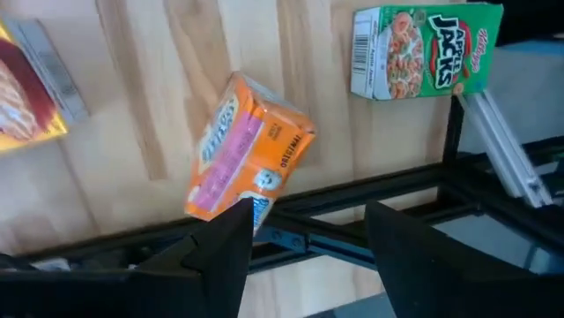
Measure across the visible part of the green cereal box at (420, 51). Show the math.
Real size ~ 12.7 cm
Edges: (353, 53), (493, 50)
Size in the image = sqrt((493 - 353)**2 + (53 - 50)**2) = 140 px
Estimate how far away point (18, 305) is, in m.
0.04
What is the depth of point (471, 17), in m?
0.24
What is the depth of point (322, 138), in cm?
28.7
